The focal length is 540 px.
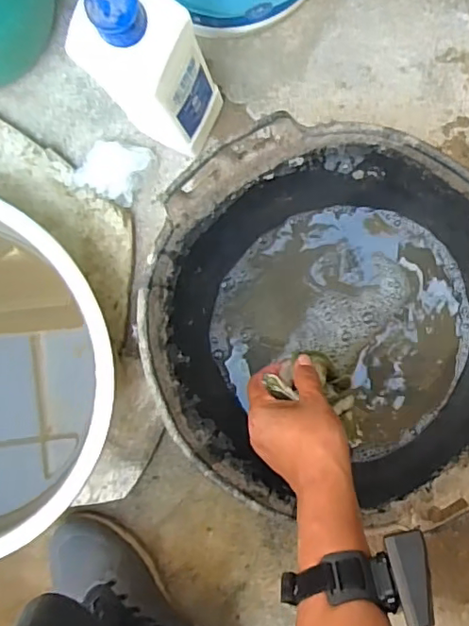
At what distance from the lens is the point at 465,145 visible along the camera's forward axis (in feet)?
2.053

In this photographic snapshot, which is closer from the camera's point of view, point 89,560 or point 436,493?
point 436,493

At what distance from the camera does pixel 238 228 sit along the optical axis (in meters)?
0.606

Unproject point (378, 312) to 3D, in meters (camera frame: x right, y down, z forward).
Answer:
(0.172, 0.000, 0.608)

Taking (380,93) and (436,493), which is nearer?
(436,493)

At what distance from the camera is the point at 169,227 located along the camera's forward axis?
51.5 cm

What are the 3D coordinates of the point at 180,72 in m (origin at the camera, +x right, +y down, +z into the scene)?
(-0.039, -0.206, 0.498)

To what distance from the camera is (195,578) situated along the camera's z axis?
67.5cm

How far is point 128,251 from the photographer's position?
2.194 feet

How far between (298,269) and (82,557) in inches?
16.55

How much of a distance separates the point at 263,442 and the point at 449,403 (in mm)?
240

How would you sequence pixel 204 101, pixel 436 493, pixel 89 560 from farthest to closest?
pixel 89 560
pixel 204 101
pixel 436 493

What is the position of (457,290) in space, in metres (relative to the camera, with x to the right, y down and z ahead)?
(0.257, -0.025, 0.583)

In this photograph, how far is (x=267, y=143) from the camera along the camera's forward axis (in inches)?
19.73

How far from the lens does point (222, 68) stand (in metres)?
0.660

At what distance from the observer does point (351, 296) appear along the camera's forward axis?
61.6 centimetres

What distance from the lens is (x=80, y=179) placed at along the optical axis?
25.95 inches

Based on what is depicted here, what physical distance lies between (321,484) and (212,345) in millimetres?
242

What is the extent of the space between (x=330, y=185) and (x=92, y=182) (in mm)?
270

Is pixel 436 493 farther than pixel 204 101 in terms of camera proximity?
No

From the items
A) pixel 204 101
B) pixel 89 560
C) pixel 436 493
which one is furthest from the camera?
pixel 89 560

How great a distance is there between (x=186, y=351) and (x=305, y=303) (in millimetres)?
146

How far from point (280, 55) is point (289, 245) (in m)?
0.220
